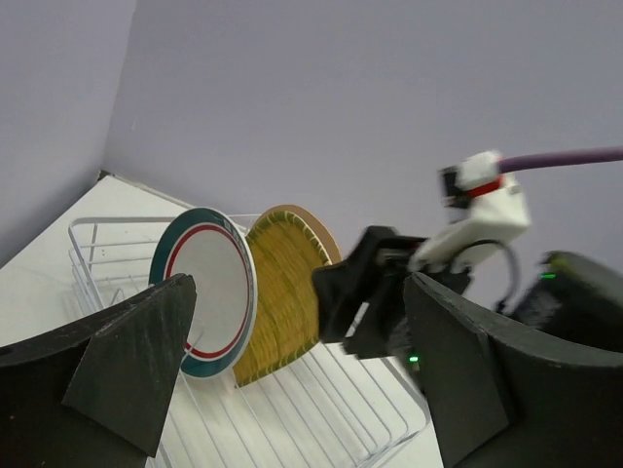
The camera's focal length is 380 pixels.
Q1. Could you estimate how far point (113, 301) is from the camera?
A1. 50.7 cm

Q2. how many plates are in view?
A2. Two plates.

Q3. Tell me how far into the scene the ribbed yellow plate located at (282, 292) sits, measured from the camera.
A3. 47.3 cm

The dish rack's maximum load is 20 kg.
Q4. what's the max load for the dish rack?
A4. The dish rack's maximum load is 20 kg.

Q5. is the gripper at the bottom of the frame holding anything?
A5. No, its jaws are open with nothing gripped between them.

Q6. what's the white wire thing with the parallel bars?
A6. It's a dish rack.

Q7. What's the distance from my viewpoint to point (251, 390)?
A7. 49.7 cm

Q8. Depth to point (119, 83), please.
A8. 66.2 cm

